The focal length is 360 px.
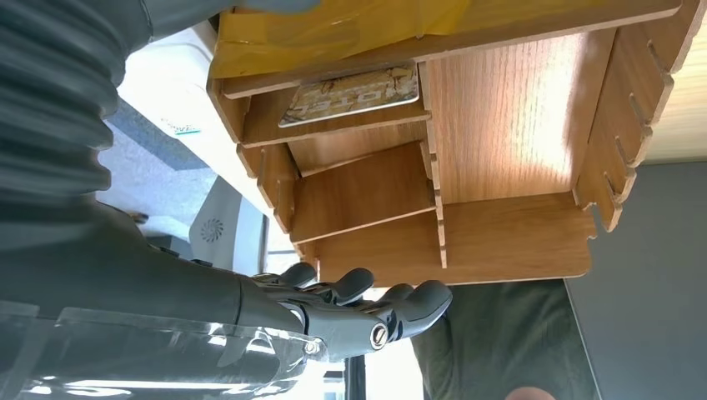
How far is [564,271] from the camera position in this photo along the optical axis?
234mm

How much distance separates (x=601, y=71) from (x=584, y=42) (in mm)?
22

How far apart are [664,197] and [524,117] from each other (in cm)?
24.2

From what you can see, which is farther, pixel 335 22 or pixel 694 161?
pixel 694 161

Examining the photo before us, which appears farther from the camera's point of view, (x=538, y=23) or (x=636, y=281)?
(x=636, y=281)

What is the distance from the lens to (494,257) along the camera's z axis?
24.8 centimetres

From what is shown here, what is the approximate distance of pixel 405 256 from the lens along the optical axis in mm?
266

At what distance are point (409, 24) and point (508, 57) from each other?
0.071 metres

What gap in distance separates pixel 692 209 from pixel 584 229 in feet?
0.621

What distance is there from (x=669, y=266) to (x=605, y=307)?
73mm

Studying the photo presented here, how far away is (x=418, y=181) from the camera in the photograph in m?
0.225

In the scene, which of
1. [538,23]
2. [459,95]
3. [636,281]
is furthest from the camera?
[636,281]

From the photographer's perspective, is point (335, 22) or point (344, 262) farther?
point (344, 262)

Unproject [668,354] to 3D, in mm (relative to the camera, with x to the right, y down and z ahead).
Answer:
(243, 115, 274)

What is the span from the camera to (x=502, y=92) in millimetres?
210

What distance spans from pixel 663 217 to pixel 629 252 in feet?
0.180

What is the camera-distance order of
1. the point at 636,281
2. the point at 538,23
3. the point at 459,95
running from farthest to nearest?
the point at 636,281 > the point at 459,95 > the point at 538,23

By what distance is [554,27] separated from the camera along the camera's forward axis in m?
0.141

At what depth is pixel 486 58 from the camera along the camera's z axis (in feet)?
0.643

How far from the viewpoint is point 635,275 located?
31.0 cm

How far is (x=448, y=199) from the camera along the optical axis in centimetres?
27.2

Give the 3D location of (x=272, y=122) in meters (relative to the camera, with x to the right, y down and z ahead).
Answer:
(-0.043, -0.045, 0.193)

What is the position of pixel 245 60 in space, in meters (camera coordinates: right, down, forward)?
(-0.053, -0.071, 0.177)
